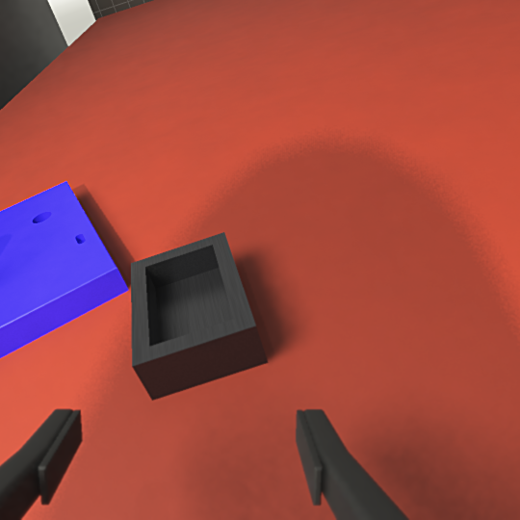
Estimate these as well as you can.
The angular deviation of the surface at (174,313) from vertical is 90 deg.
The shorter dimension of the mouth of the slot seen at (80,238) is 0.6 cm.
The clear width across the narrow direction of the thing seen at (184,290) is 3.9 cm.
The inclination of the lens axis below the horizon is 37 deg.
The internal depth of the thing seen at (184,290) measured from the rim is 1.6 cm.
